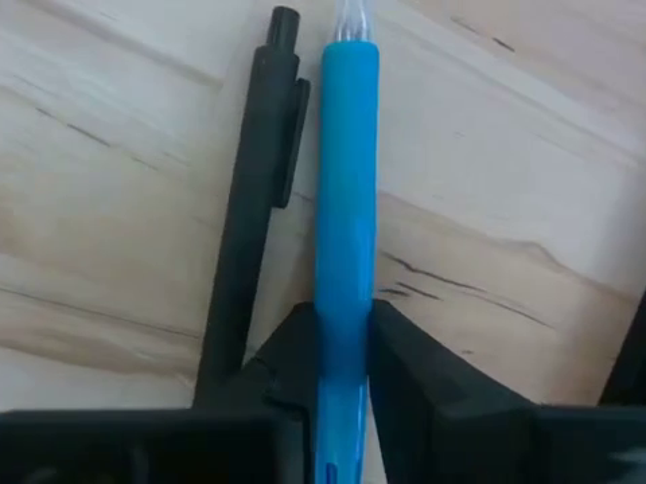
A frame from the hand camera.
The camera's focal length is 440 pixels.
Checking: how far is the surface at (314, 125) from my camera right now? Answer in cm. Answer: Somewhere near 9.7 centimeters.
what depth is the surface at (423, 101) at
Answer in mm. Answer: About 105 millimeters.
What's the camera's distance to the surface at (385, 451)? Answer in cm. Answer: It's about 8.1 centimeters away.
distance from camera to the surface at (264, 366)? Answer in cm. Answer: Estimated at 7.1 centimeters.
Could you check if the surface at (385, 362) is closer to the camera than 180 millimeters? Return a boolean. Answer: True
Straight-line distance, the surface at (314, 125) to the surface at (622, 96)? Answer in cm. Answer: Estimated: 8.5 centimeters.
